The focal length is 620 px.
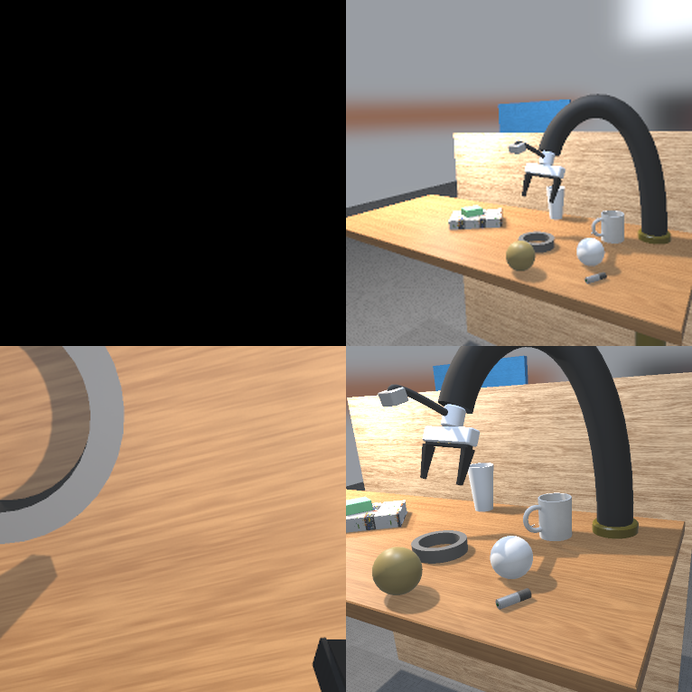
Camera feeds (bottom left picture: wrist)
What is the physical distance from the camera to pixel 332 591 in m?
0.291

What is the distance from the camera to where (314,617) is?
0.293 m

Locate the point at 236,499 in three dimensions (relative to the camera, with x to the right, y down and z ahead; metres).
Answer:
(0.027, -0.009, 0.276)

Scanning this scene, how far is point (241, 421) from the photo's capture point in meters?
0.268

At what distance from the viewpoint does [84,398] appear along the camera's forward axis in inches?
10.18

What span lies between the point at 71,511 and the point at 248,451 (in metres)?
0.081

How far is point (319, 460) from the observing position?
0.904ft

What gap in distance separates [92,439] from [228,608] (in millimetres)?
103

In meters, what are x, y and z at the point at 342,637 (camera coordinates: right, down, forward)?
(0.078, 0.055, 0.297)

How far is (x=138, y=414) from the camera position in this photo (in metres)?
0.262

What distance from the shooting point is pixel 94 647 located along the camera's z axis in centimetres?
28.6

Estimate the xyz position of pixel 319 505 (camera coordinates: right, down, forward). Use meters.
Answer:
(0.064, -0.006, 0.280)

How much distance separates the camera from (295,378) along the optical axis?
0.266 m

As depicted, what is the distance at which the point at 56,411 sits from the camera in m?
0.258
